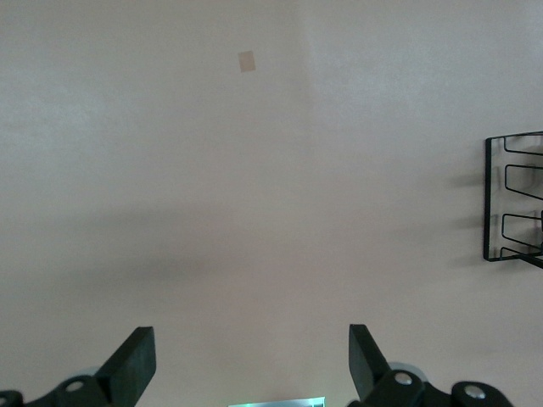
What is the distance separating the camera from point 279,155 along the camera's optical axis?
55.6 cm

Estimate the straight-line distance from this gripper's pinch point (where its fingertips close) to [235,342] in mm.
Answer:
503

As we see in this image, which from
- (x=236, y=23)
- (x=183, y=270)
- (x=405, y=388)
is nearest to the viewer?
(x=405, y=388)

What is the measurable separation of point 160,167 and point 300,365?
1.497 ft

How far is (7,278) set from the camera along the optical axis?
1.905 feet

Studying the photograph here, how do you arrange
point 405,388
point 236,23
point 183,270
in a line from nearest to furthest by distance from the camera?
point 405,388 → point 236,23 → point 183,270

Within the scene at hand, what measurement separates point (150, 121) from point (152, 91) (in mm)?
47

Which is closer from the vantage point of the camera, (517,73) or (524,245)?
(517,73)

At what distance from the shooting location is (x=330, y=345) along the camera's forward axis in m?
0.631

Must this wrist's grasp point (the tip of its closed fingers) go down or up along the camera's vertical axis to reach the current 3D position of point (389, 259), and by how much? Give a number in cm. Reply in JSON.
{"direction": "down", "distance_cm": 3.3}

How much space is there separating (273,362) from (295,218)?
290 millimetres

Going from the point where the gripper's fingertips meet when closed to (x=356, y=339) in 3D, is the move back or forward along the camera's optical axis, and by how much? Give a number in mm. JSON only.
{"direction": "back", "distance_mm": 30}

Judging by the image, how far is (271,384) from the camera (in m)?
0.645

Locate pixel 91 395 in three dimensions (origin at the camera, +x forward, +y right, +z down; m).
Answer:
(0.099, -0.055, 0.057)

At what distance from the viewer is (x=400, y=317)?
62.5 centimetres

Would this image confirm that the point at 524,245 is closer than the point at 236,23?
No

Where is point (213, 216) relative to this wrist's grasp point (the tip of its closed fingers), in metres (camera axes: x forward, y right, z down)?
(0.409, -0.095, -0.046)

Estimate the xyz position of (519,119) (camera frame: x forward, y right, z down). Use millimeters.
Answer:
(559, 421, -150)

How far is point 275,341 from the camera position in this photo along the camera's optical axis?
626mm

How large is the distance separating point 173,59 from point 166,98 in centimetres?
6.1

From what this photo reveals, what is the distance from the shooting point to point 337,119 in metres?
0.548

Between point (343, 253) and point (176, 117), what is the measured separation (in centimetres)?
37.1

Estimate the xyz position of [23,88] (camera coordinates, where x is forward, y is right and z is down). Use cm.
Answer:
(52.0, -40.0, -18.9)

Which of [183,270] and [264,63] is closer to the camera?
[264,63]

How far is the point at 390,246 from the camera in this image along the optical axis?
1.954 ft

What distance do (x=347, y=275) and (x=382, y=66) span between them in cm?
36.6

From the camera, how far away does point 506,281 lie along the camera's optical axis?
24.33 inches
